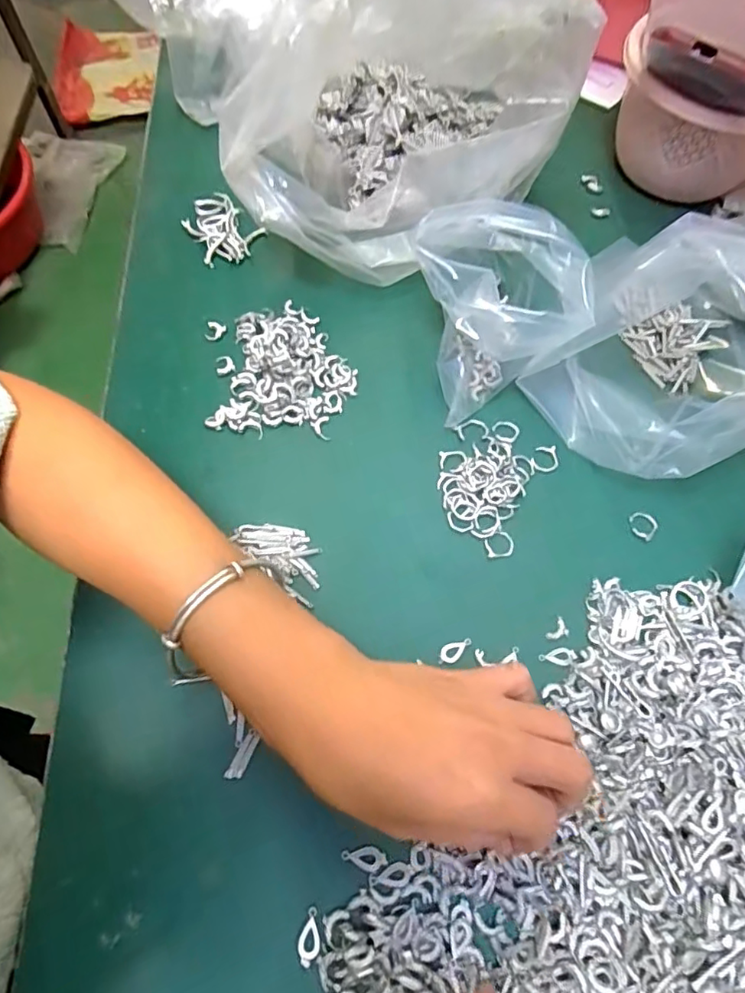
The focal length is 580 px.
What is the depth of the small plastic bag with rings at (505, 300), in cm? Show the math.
Opposite edges: (459, 203), (458, 426)
Physical size: about 13.8 cm
Apparent size = sqrt((459 - 458)^2 + (426 - 203)^2) = 223 px
Depth = focal length * physical size / apparent size = 580 * 13.8 / 223 = 35.9 cm
